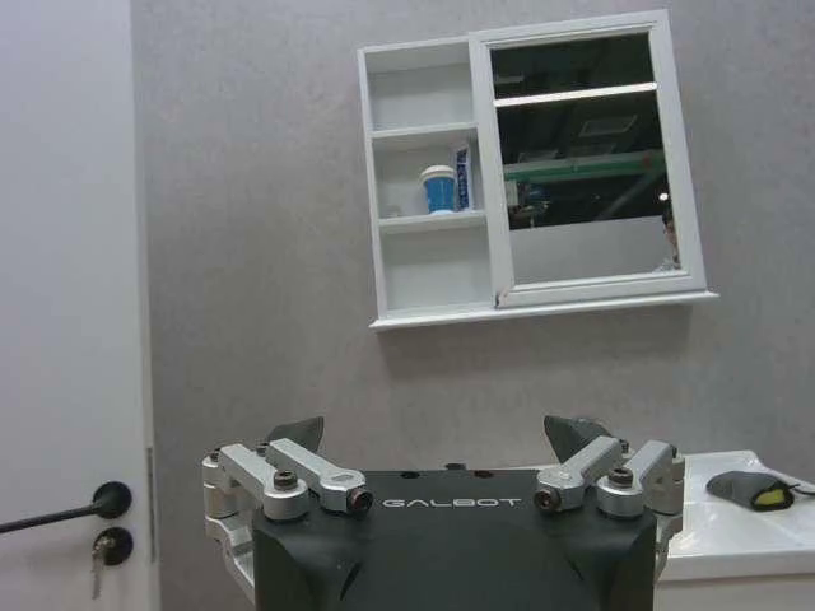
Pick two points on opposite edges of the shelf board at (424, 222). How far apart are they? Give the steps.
True size: about 25.5 cm
Edge pixels: (379, 226), (485, 218)
Size in the image = sqrt((485 - 379)^2 + (226 - 218)^2) = 106 px
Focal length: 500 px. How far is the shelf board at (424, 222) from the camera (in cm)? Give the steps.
Depth = focal length * true size / size in the image = 500 * 25.5 / 106 = 120.3 cm
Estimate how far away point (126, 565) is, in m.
0.715
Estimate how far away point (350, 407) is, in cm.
127.3
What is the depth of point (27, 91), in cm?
76.6
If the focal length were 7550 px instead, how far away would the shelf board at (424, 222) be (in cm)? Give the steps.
Depth = focal length * true size / size in the image = 7550 * 25.5 / 106 = 1816.3 cm
